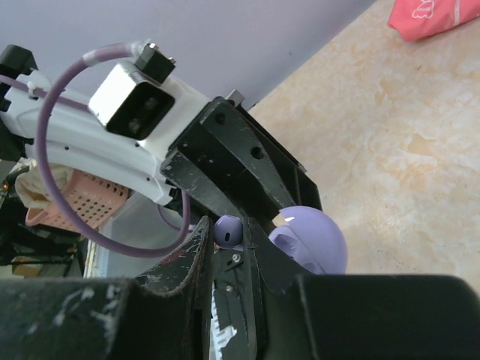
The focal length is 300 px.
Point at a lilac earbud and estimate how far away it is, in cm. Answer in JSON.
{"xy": [229, 226], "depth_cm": 14.2}
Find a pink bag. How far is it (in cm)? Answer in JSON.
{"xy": [417, 19], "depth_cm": 41.7}
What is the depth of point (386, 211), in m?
0.375
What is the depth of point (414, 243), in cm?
33.8
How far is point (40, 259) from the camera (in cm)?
248.6
